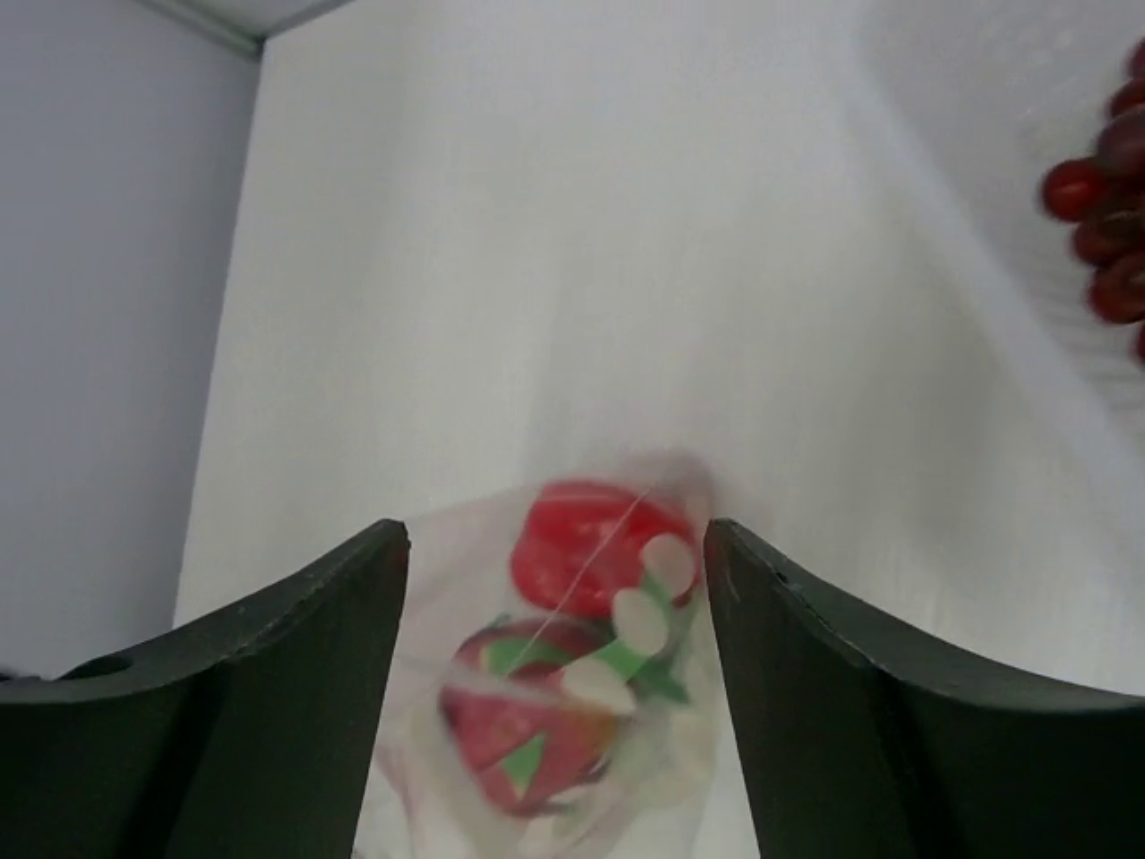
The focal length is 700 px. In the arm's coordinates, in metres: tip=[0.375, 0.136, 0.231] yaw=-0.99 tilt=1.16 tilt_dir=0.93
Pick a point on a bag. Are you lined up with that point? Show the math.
Bag: at (546, 732)
Going straight down, the gripper lands at: (860, 542)
Gap right in the image ≈ -0.133 m
Gap up in the image ≈ -0.091 m
Image right, in the arm's axes = (cos(yaw), sin(yaw)) = (cos(-0.99), sin(-0.99)) = (0.549, -0.836)
Image up, in the arm's axes = (-sin(yaw), cos(yaw)) = (0.836, 0.549)
Move = gap right * image right + gap up * image up = -0.133 * (0.549, -0.836) + (-0.091) * (0.836, 0.549) = (-0.149, 0.061) m
Target = tip + move = (0.375, 0.136) + (-0.149, 0.061) = (0.226, 0.197) m
Distance to move = sqrt((-0.149)^2 + 0.061^2) = 0.161 m
Lined up (within 0.02 m)? 0.161 >= 0.02, so no
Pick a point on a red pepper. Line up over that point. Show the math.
Red pepper: at (585, 532)
Going straight down, the gripper lands at: (860, 542)
Gap right in the image ≈ -0.115 m
Gap up in the image ≈ 0.005 m
Image right, in the arm's axes = (cos(yaw), sin(yaw)) = (cos(-0.99), sin(-0.99)) = (0.549, -0.836)
Image up, in the arm's axes = (-sin(yaw), cos(yaw)) = (0.836, 0.549)
Move = gap right * image right + gap up * image up = -0.115 * (0.549, -0.836) + 0.005 * (0.836, 0.549) = (-0.059, 0.099) m
Target = tip + move = (0.375, 0.136) + (-0.059, 0.099) = (0.316, 0.235) m
Distance to move = sqrt((-0.059)^2 + 0.099^2) = 0.115 m
Lined up before the move (within 0.02 m)? 0.115 >= 0.02, so no
